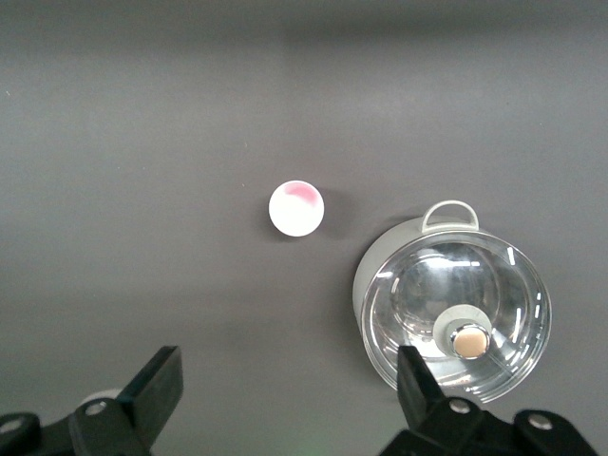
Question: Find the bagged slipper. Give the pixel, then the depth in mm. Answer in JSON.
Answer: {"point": null, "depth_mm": null}

